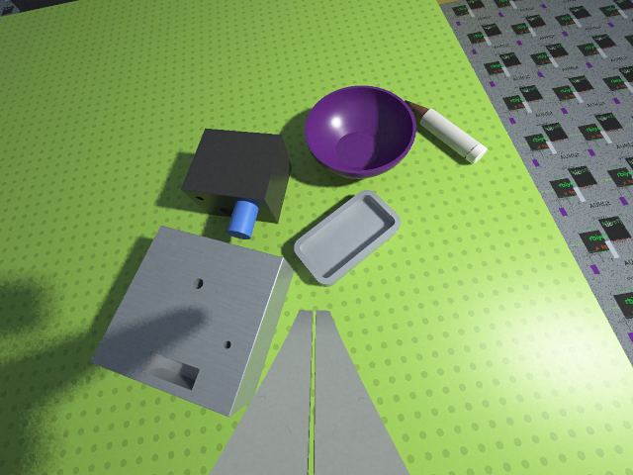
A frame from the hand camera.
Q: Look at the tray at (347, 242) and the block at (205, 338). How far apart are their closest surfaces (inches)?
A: about 0.4 inches
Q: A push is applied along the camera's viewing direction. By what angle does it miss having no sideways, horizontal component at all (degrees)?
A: about 21°
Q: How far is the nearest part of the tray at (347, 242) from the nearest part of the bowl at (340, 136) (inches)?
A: about 0.4 inches
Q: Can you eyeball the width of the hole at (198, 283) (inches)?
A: about 0.3 inches
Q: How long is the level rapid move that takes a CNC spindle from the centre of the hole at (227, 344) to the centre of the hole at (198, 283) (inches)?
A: about 1.7 inches
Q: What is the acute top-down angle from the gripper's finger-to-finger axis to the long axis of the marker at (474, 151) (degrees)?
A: about 50°
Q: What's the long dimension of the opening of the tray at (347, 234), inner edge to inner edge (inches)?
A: about 2.9 inches
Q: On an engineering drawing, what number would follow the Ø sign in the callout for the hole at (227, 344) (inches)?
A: about 0.2 inches
